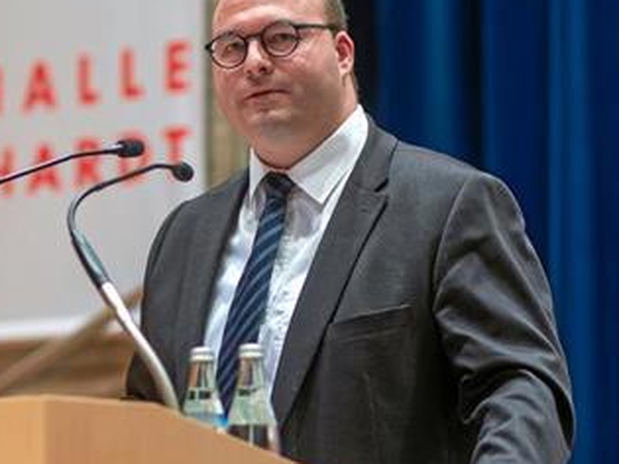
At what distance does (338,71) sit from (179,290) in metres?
0.36

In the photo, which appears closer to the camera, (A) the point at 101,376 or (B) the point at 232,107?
(B) the point at 232,107

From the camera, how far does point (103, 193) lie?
10.6 metres

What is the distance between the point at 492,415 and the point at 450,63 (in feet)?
16.3

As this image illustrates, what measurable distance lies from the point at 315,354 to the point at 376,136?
18.9 inches

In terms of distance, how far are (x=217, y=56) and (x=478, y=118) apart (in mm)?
4261

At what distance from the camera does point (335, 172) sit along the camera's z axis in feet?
19.0

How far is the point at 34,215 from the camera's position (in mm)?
10981

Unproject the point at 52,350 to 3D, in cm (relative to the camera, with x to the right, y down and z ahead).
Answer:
(-60, 28, 1066)

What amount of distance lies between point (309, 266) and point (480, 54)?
4483 millimetres

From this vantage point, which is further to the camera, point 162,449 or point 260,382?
point 260,382

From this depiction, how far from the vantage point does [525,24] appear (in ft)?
32.3

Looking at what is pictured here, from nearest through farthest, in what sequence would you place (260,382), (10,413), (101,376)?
1. (10,413)
2. (260,382)
3. (101,376)

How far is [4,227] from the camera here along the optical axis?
11.1 meters

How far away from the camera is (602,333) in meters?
9.55

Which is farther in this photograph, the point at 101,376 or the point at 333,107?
the point at 101,376

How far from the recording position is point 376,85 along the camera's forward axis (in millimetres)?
10200

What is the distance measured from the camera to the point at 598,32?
31.7 feet

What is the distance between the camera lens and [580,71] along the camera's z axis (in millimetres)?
9655

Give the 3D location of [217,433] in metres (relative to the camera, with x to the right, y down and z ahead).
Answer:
(-0.09, 0.19, 4.34)

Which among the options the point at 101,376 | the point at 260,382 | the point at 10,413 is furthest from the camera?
the point at 101,376

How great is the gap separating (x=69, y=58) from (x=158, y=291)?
4.92 m

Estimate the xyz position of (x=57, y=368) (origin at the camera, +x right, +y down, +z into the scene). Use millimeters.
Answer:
(-596, 324, 10790)
